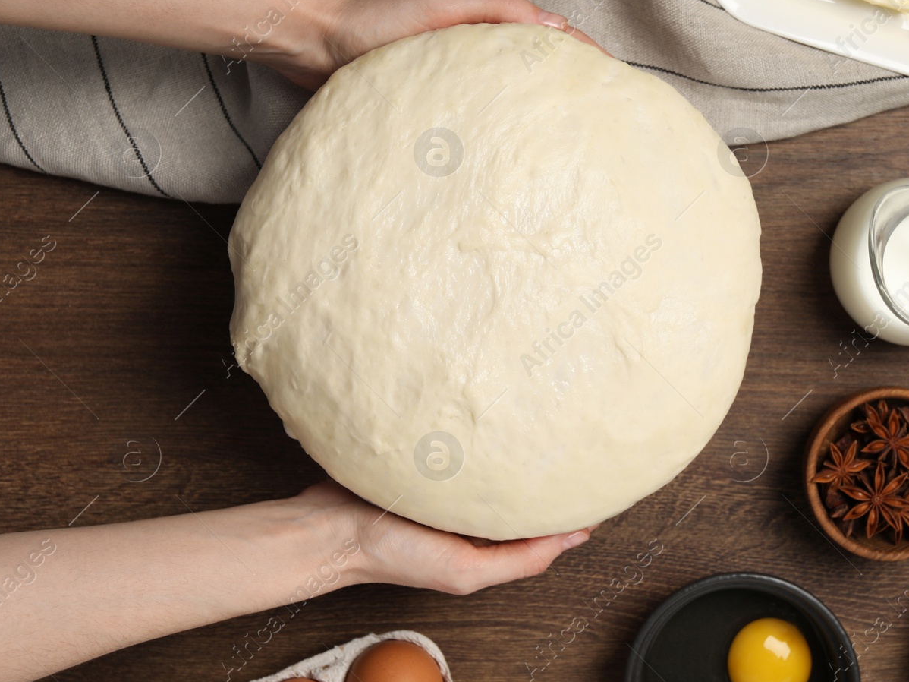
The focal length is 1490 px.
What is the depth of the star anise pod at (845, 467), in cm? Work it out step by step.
Endpoints: (857, 441), (831, 489)
Actual size ~ 2.7 cm
Size in pixels = sqrt((857 - 831)**2 + (489 - 441)**2) = 55 px
Depth = focal length * actual size / size in pixels = 1490 * 2.7 / 55 = 73.1 cm
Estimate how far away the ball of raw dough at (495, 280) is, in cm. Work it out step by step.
Endpoints: (231, 273), (762, 273)
Actual size ~ 22.8 cm
Size in pixels = 762 - 231 = 531 px
Depth = focal length * actual size / size in pixels = 1490 * 22.8 / 531 = 64.0 cm
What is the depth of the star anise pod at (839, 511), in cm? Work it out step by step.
Endpoints: (835, 489), (845, 535)
Actual size ~ 2.3 cm
Size in pixels = sqrt((845 - 835)**2 + (535 - 489)**2) = 47 px
Depth = focal length * actual size / size in pixels = 1490 * 2.3 / 47 = 72.9 cm
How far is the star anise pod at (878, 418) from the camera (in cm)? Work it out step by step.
Endpoints: (851, 426), (899, 426)
Actual size ~ 2.4 cm
Size in pixels = 899 - 851 = 48 px
Depth = focal length * actual size / size in pixels = 1490 * 2.4 / 48 = 74.5 cm
